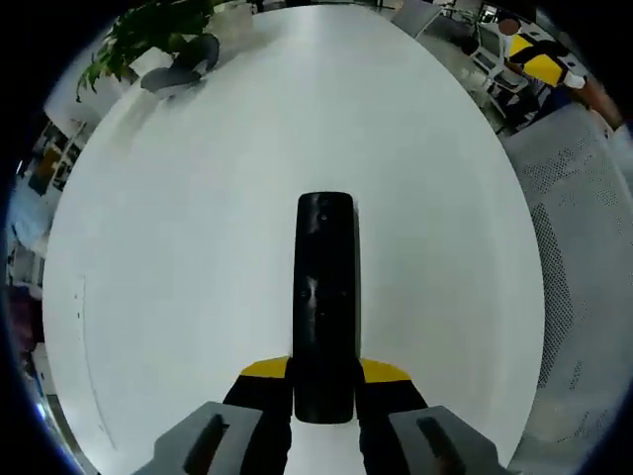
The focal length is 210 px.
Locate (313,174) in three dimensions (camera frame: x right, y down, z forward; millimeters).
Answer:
(-11, -66, 164)

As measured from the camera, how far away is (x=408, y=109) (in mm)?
185

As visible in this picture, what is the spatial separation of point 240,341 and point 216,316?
28mm

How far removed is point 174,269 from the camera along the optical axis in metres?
0.15

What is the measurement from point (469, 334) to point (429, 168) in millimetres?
149

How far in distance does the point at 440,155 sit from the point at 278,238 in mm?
172

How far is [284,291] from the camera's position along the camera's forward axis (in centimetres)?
14.3

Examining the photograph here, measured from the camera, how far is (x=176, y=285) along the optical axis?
146 mm

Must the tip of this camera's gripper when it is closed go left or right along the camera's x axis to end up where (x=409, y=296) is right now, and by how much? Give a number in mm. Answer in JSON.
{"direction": "right", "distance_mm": 62}

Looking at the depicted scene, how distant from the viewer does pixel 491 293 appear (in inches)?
5.39

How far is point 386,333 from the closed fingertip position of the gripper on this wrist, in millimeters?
45

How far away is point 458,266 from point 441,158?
0.350 feet

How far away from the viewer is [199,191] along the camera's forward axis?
0.543ft

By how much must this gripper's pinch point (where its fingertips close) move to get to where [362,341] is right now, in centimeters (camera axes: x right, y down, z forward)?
(2.7, 1.0, 1.0)

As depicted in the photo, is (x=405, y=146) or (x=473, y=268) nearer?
(x=473, y=268)

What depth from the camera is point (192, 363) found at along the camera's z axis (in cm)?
13.0

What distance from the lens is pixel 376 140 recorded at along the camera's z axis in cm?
17.3

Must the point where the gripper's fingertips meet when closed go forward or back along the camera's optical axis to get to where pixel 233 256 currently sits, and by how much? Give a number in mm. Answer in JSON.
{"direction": "forward", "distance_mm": 26}

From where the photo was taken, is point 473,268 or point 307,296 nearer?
point 307,296

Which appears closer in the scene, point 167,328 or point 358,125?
point 167,328

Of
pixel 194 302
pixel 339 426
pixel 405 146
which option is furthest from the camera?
pixel 405 146

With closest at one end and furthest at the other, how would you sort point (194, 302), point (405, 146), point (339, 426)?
point (339, 426)
point (194, 302)
point (405, 146)

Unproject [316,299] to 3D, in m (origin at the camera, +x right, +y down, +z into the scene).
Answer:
(-0.006, 0.027, 0.121)

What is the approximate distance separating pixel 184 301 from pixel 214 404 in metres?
0.12

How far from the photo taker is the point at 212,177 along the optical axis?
0.553 ft

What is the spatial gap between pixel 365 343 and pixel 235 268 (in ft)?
0.36

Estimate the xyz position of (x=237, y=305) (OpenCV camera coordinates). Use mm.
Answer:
(-66, 38, 141)
